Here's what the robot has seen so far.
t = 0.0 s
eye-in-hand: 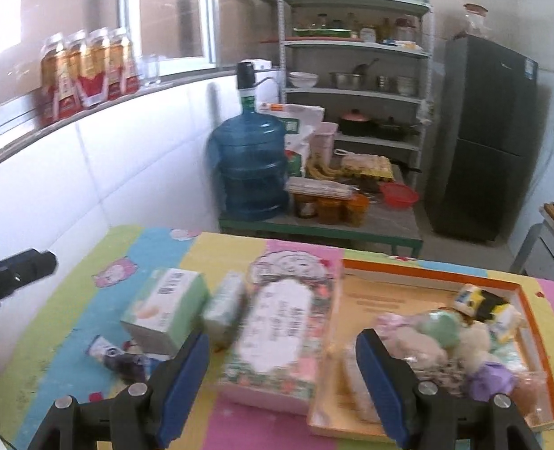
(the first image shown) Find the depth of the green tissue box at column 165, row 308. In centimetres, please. 25.7 cm or so.
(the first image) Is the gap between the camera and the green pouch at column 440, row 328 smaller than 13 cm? no
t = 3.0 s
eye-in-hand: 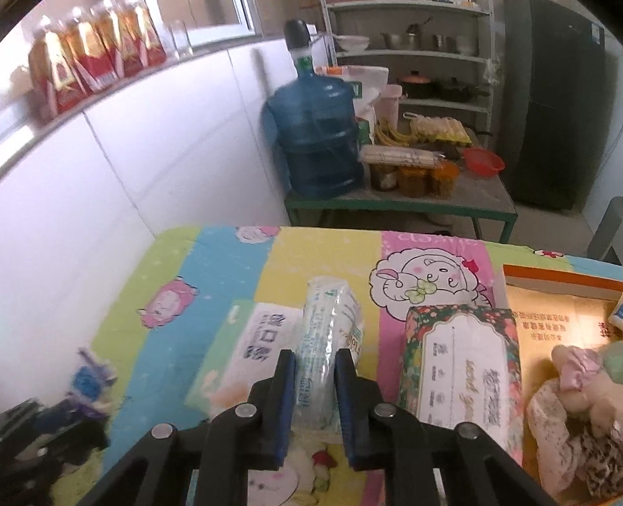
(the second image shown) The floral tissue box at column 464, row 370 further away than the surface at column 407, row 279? no
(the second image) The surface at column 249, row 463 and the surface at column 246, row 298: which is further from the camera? Looks like the surface at column 246, row 298.
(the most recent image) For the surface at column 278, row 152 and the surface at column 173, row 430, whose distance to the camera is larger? The surface at column 278, row 152 is the more distant one.
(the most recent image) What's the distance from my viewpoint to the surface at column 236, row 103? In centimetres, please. About 63.5 cm.
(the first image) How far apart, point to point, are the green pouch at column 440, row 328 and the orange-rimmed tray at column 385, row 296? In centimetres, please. Approximately 11.5 cm.
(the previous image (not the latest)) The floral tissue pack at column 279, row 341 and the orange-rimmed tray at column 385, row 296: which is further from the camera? The orange-rimmed tray is more distant.
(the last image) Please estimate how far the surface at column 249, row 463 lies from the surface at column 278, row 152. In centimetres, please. Roughly 93.5 cm.
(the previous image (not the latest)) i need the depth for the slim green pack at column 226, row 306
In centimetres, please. The depth is 27.7 cm.
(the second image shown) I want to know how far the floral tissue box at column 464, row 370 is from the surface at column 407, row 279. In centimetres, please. About 13.4 cm.
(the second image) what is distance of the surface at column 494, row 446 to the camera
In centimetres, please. It's about 4.7 cm away.
